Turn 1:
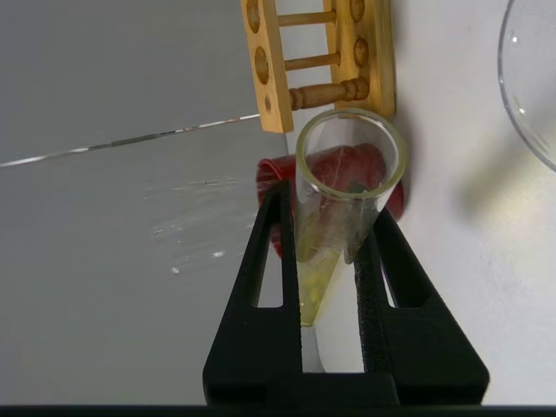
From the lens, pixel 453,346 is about 7.1 centimetres away.
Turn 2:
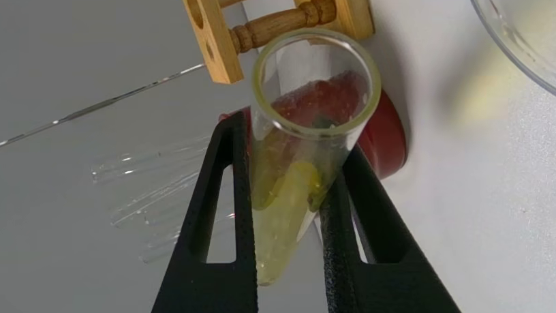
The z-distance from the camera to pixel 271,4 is 36.3 centimetres.
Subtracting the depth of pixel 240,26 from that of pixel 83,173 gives 18.6 centimetres.
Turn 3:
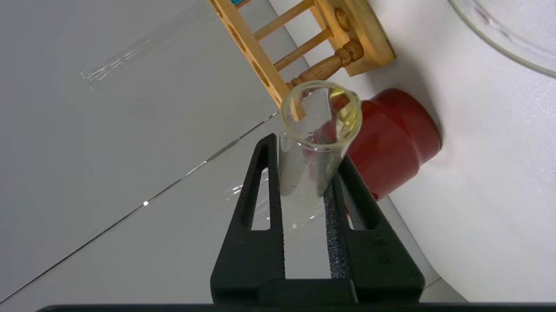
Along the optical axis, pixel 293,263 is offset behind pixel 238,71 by 6.4 centimetres.
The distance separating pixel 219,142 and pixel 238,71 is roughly 10.8 centimetres.
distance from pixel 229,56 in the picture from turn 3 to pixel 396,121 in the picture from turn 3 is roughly 27.1 centimetres
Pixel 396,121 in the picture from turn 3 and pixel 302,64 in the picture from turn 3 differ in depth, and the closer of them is pixel 396,121 in the picture from turn 3.
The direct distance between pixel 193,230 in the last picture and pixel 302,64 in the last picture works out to 30.3 centimetres.
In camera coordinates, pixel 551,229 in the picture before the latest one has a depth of 18.9 centimetres.
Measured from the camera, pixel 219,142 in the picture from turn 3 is 41.8 centimetres away.
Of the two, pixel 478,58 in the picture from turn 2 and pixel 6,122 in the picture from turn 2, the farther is pixel 6,122 in the picture from turn 2.
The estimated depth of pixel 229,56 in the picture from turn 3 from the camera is 39.9 centimetres.
